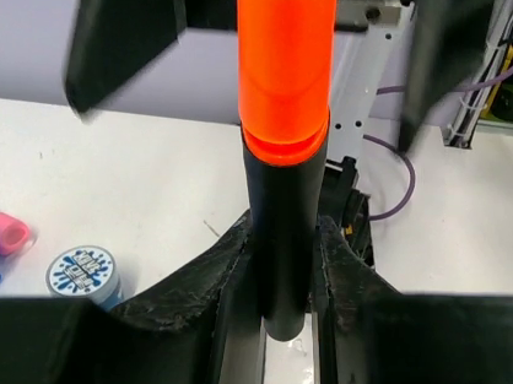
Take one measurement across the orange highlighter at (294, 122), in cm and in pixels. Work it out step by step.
Physical span ≈ 1.5 cm
Edge pixels: (242, 122), (328, 122)
Span in the image = 328 − 242 = 86 px
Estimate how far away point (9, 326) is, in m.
0.03
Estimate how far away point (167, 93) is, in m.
0.80
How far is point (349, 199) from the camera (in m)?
0.52
